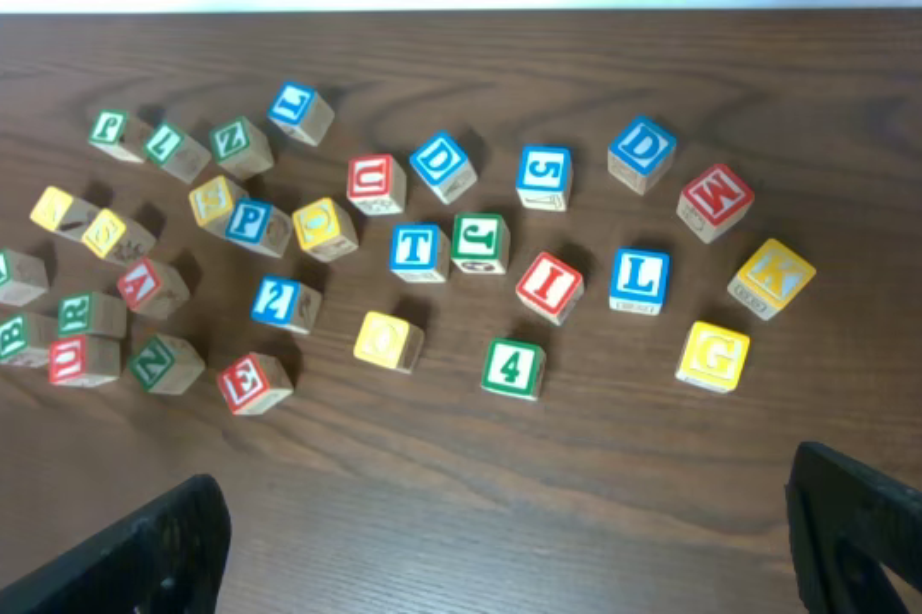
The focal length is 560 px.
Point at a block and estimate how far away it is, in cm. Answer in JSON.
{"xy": [774, 275], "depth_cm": 30.1}
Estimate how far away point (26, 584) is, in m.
0.06
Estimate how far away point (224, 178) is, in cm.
39.7
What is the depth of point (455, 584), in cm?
32.8
